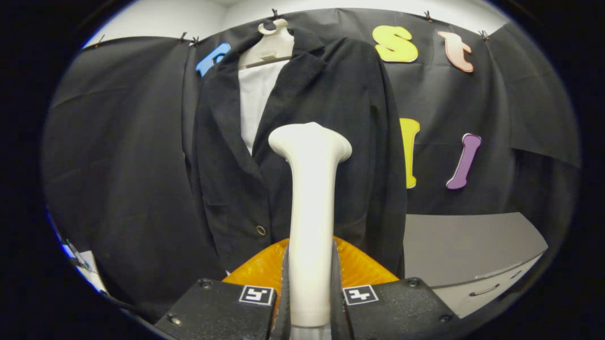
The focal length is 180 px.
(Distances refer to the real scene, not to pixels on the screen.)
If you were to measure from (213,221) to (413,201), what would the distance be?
2.392 feet

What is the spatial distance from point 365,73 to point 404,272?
1.319 feet

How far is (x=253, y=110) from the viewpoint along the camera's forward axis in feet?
0.970

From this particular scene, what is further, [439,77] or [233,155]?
[439,77]

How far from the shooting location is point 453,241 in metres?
0.281

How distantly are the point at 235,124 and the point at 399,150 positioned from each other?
27.2 cm

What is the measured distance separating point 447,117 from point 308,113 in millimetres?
644

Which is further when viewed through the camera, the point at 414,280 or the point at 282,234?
the point at 282,234

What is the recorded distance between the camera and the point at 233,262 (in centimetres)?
35.4

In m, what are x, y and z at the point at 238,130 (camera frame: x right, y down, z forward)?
(-0.110, -0.076, 0.290)

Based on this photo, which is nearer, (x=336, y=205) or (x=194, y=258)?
(x=336, y=205)

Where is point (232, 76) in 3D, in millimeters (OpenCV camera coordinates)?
(-137, -204, 286)

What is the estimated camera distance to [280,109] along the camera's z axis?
0.850 ft

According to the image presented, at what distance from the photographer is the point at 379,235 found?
11.18 inches

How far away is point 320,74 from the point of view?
245mm

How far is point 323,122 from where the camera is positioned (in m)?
0.259

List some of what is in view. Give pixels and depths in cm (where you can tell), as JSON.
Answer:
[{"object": "black jacket", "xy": [357, 104], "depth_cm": 24.4}, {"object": "hanger", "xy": [272, 44]}]

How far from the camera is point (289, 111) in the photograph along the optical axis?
261mm
